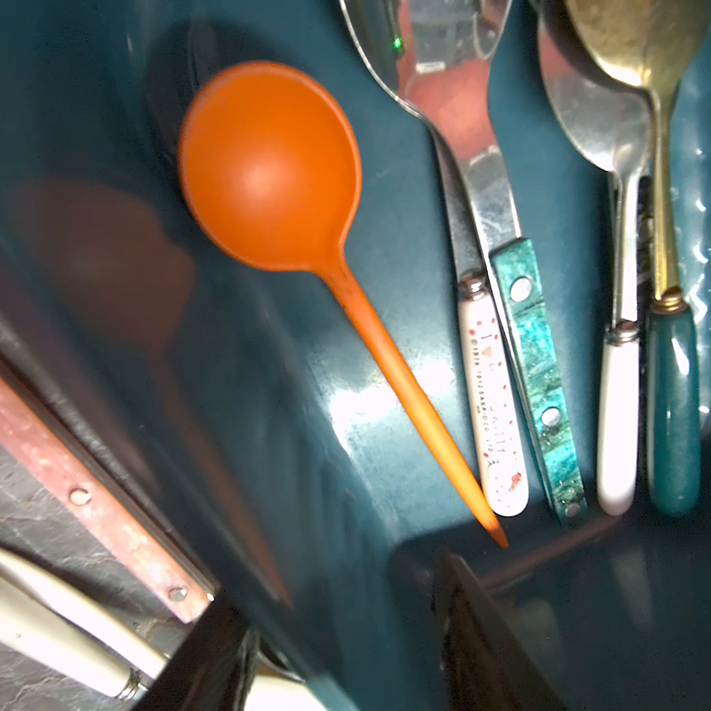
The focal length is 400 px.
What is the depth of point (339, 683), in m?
0.08
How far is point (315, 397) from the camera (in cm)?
12.7
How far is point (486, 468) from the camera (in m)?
0.14
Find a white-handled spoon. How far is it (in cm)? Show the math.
Pixel: (493, 400)
Opposite edges: (459, 177), (508, 516)
Apparent size = sqrt((508 - 459)^2 + (516 - 177)^2) = 343 px
Physical size ≈ 11.0 cm
Depth = focal length * physical size / apparent size = 400 * 11.0 / 343 = 12.8 cm
